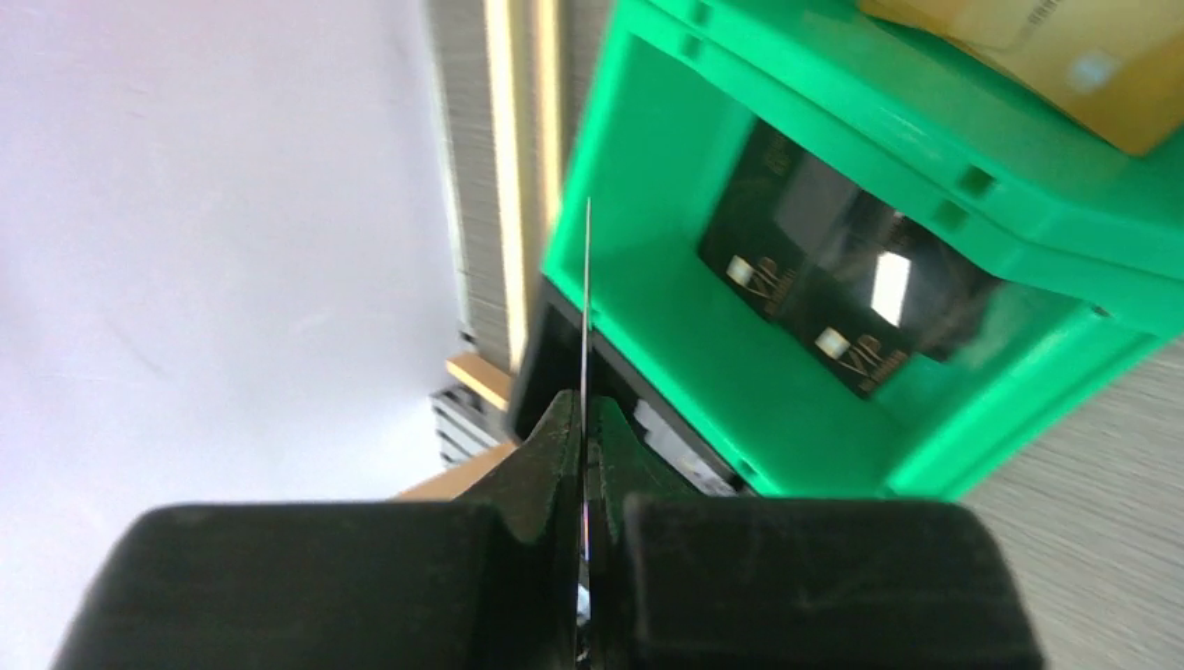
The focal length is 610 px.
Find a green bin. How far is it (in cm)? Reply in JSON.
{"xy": [629, 169], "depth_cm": 23.8}
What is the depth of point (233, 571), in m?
0.03
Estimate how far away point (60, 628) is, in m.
0.45
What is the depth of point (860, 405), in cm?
24.7
